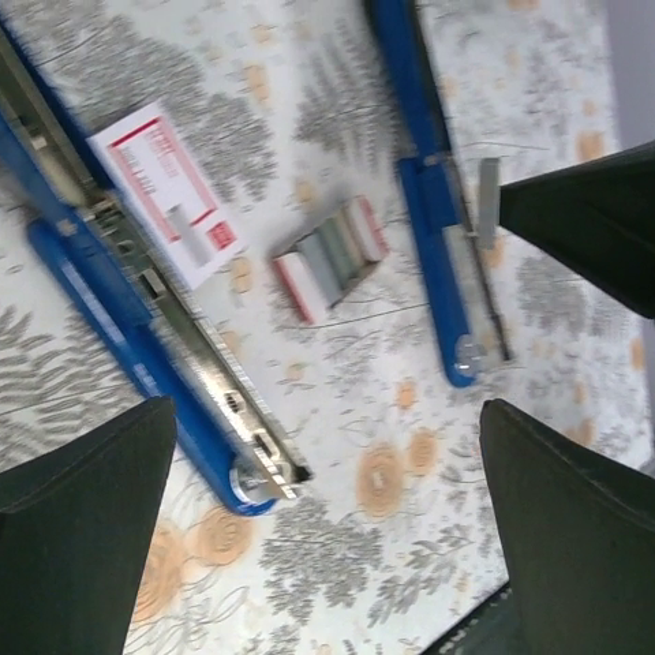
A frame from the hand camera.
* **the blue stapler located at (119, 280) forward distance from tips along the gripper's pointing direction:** 61 mm
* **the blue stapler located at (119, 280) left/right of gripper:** left
